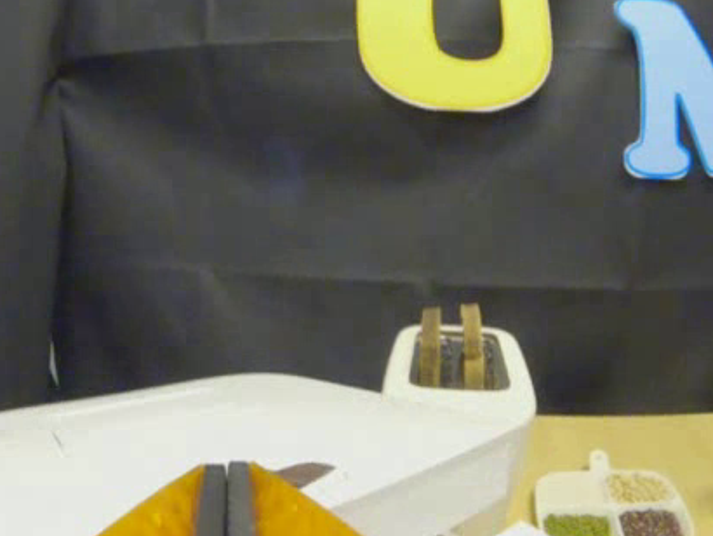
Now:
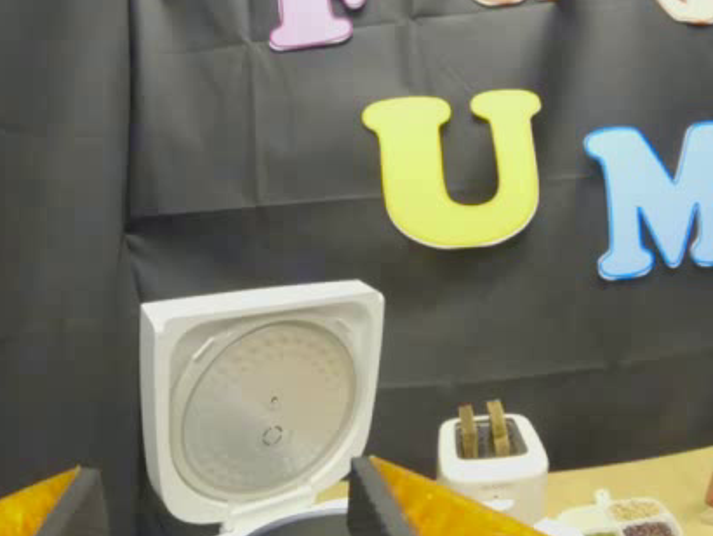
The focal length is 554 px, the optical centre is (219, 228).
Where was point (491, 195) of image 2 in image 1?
[492, 52]
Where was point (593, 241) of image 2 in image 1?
[619, 126]
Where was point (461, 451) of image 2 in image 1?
[418, 373]
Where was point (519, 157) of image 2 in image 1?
[529, 12]
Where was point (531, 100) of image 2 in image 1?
out of view
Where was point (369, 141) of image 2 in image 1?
out of view
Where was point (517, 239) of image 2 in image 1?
[521, 109]
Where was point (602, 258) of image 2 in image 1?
[629, 148]
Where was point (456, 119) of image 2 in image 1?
out of view
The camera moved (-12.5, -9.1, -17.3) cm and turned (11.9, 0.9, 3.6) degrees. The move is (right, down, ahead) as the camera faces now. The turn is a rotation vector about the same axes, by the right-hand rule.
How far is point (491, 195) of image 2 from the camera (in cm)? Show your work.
Same point in image 1: (492, 52)
Lens distortion: too large to triangulate
Depth by eye ~ 93.4 cm
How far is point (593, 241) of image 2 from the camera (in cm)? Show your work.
Same point in image 1: (619, 126)
Lens distortion: too large to triangulate
Depth by eye ~ 84.6 cm
